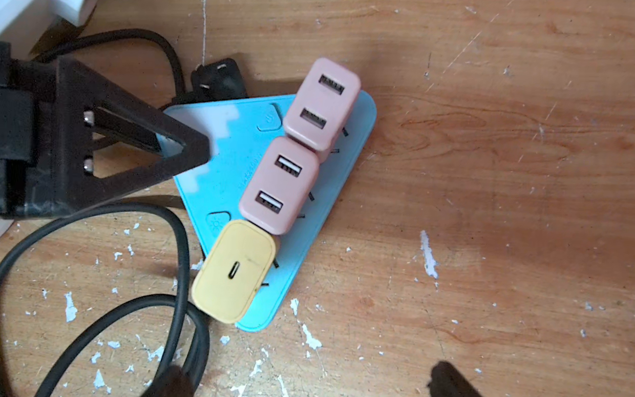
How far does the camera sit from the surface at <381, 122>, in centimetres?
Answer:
24 centimetres
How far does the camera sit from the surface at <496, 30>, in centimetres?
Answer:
24 centimetres
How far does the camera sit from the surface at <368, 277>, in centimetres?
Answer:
22 centimetres
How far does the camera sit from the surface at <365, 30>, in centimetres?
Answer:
25 centimetres
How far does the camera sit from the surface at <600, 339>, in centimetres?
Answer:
20 centimetres
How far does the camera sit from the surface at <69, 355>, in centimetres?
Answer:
21 centimetres
